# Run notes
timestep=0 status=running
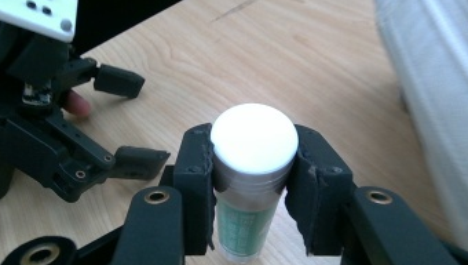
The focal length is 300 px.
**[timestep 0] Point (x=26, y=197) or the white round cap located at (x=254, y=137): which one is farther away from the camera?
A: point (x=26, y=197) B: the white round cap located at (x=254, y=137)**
A: point (x=26, y=197)

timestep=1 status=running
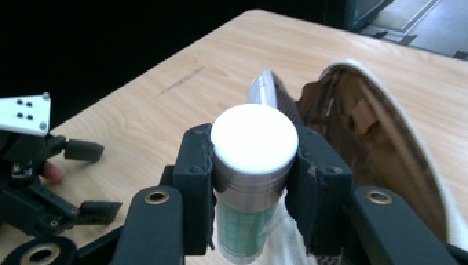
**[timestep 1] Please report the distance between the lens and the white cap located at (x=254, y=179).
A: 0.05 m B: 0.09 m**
B: 0.09 m

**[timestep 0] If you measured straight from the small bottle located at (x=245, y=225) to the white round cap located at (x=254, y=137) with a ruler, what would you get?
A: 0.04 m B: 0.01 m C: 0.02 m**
A: 0.04 m

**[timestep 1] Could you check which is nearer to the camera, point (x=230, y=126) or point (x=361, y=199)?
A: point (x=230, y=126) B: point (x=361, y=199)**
B: point (x=361, y=199)

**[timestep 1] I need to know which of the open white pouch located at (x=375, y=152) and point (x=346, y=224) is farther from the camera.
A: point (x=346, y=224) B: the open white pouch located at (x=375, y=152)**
B: the open white pouch located at (x=375, y=152)

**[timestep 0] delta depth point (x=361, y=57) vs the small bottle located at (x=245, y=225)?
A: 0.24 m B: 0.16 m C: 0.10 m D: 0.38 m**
B: 0.16 m

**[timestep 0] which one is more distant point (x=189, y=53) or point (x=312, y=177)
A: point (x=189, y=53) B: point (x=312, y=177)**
A: point (x=189, y=53)

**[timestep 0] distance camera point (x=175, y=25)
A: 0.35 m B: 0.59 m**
A: 0.35 m

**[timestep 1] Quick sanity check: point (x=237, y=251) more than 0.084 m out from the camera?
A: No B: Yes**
B: Yes

